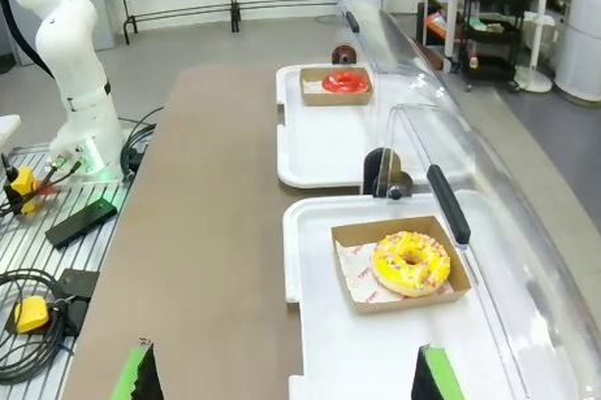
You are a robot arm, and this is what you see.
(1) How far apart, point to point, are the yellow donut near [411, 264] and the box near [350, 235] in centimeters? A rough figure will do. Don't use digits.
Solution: nine centimetres
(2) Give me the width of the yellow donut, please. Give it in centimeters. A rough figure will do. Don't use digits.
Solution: nine centimetres
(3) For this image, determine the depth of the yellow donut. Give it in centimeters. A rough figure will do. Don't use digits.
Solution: fifty-four centimetres
